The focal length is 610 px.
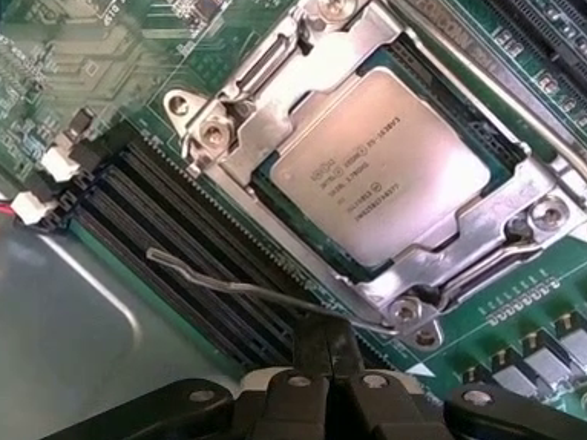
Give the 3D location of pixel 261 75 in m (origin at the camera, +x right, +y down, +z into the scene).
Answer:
(-0.008, -0.035, 0.145)

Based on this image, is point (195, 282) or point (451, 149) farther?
point (195, 282)

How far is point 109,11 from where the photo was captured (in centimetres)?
15.4

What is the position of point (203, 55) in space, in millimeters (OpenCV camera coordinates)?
(-24, -43, 154)

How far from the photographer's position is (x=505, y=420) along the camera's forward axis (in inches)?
3.95

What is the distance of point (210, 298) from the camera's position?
0.613 feet

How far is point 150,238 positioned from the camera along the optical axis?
18.1 centimetres

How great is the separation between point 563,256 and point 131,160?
117 millimetres

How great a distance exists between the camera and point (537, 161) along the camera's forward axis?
136mm

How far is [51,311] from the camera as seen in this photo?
0.584 feet

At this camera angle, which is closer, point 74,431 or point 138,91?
point 74,431

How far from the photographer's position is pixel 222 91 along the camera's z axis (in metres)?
0.151

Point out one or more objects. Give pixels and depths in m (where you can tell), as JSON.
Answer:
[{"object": "thin wire socket lever", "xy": [222, 284]}, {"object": "cpu", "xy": [386, 174], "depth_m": 0.147}]

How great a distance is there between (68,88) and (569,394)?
0.546ft

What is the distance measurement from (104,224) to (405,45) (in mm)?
104

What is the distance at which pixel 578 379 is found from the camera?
0.171 m

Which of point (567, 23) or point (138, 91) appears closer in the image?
point (567, 23)
